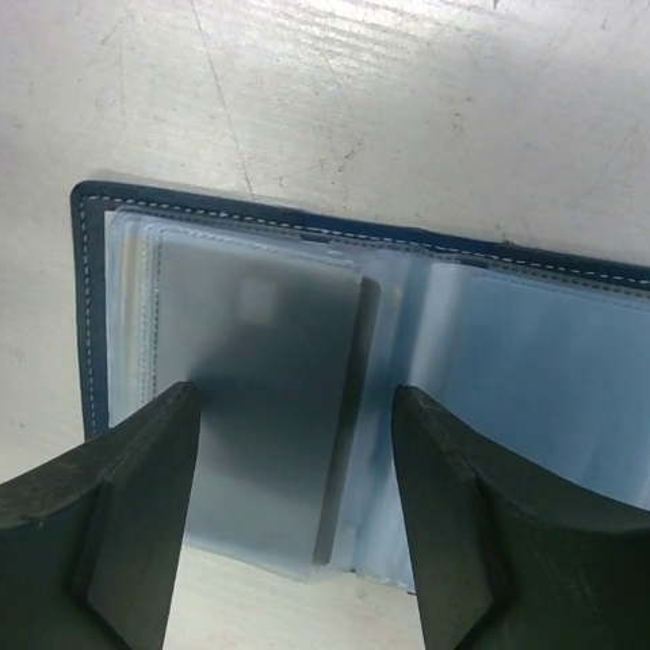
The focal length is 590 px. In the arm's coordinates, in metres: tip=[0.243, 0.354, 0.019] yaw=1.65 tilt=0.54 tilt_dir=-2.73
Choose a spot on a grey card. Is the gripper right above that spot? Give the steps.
Grey card: pixel (257, 366)
Where the gripper would land: (293, 396)
Offset right in the image ~ -0.009 m
Offset up in the image ~ 0.008 m
Image right, in the arm's axes = (cos(yaw), sin(yaw)) = (cos(1.65), sin(1.65)) = (-0.079, 0.997)
Image up, in the arm's axes = (-sin(yaw), cos(yaw)) = (-0.997, -0.079)
Move = offset right * image right + offset up * image up = -0.009 * (-0.079, 0.997) + 0.008 * (-0.997, -0.079) = (-0.007, -0.010) m
Goal = tip + move = (0.243, 0.354) + (-0.007, -0.010) = (0.236, 0.344) m
Distance to move = sqrt((-0.007)**2 + (-0.010)**2) = 0.012 m
Lined up (within 0.02 m)? 0.012 < 0.02, so yes
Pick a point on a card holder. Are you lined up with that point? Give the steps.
Card holder: pixel (549, 366)
Where the gripper would land: (293, 396)
Offset right in the image ~ 0.059 m
Offset up in the image ~ 0.014 m
Image right, in the arm's axes = (cos(yaw), sin(yaw)) = (cos(1.65), sin(1.65)) = (-0.079, 0.997)
Image up, in the arm's axes = (-sin(yaw), cos(yaw)) = (-0.997, -0.079)
Move = offset right * image right + offset up * image up = 0.059 * (-0.079, 0.997) + 0.014 * (-0.997, -0.079) = (-0.019, 0.058) m
Goal = tip + move = (0.243, 0.354) + (-0.019, 0.058) = (0.224, 0.412) m
Distance to move = sqrt((-0.019)**2 + 0.058**2) = 0.061 m
Lined up (within 0.02 m)? 0.061 >= 0.02, so no
